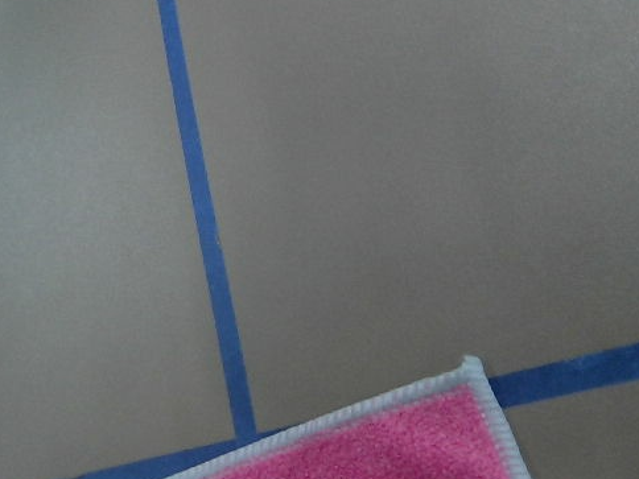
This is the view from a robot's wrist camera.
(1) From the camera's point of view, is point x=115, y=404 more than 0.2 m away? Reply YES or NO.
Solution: YES
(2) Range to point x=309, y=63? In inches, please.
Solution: Approximately 9.9 in
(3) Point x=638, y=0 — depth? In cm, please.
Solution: Approximately 19.4 cm
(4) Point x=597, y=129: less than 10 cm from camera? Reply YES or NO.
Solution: NO
